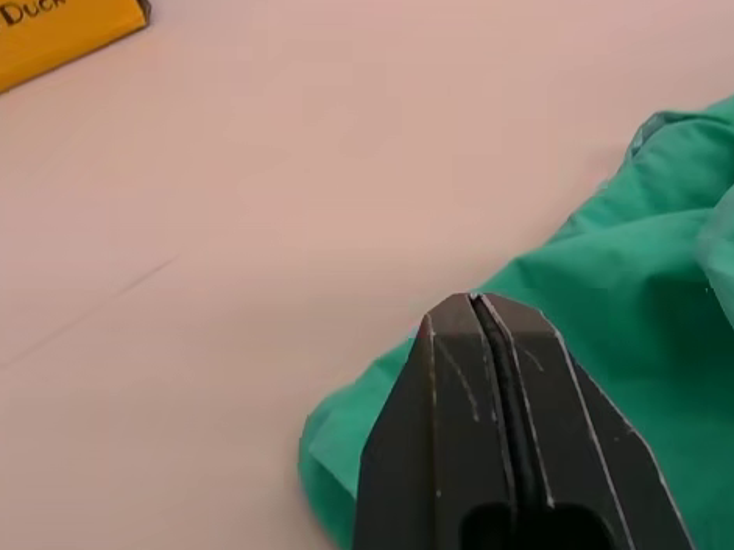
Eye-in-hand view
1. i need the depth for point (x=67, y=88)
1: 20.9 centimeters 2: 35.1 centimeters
2: 35.1 centimeters
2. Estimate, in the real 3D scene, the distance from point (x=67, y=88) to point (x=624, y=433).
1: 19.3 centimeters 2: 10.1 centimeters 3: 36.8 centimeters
3: 36.8 centimeters
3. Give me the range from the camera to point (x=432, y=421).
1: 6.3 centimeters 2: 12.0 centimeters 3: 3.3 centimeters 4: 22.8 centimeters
1: 6.3 centimeters
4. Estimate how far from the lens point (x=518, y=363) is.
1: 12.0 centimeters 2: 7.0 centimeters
2: 7.0 centimeters
